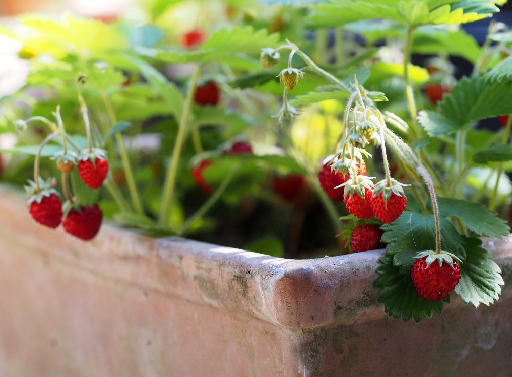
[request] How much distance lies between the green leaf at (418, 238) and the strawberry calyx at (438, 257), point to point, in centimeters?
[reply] Estimated: 1.8 centimeters.
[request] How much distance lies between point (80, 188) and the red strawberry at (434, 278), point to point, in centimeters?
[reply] Estimated: 13.2 centimeters.
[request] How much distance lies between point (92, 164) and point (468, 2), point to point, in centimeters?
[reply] Estimated: 14.0 centimeters.
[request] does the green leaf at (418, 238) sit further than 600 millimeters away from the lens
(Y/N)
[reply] N.
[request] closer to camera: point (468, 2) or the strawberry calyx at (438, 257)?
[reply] It's the strawberry calyx at (438, 257).
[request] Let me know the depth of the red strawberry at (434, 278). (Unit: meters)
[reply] It's about 0.257 meters away.
